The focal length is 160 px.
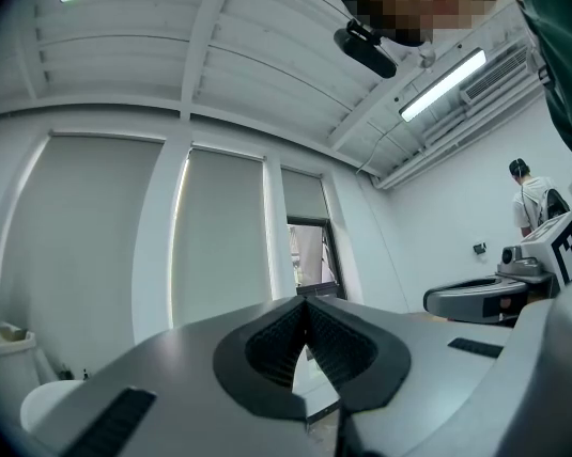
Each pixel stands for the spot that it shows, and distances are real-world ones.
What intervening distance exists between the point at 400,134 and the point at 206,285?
2847mm

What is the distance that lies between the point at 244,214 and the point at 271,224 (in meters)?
0.260

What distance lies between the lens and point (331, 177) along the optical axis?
1.926 metres

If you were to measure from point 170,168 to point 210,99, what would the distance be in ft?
2.485

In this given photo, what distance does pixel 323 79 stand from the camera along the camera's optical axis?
114.8 cm

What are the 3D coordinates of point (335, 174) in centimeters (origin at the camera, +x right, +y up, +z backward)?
(63.4, 70.3, -196.0)

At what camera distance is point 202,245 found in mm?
1200

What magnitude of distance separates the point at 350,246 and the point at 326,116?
149.3 centimetres

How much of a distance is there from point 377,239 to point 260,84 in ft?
7.203

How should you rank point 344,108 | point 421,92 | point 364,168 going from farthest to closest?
point 364,168 → point 344,108 → point 421,92

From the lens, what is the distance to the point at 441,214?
1733 millimetres

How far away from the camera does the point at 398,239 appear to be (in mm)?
2150

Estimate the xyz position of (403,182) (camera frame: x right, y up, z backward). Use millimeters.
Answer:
(1958, 769, -2225)

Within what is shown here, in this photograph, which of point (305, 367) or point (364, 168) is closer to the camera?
point (305, 367)

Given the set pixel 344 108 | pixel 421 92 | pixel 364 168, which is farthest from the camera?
pixel 364 168

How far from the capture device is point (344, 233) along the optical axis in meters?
1.717

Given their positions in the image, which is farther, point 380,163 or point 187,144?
point 380,163

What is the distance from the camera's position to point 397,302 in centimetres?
165.7

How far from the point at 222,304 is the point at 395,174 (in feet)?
9.104

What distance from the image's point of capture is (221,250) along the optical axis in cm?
125.2

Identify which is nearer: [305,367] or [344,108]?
[305,367]

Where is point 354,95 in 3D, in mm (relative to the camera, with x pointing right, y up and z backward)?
(695, 1405, -1292)

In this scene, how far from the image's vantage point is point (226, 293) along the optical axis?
1.159 metres
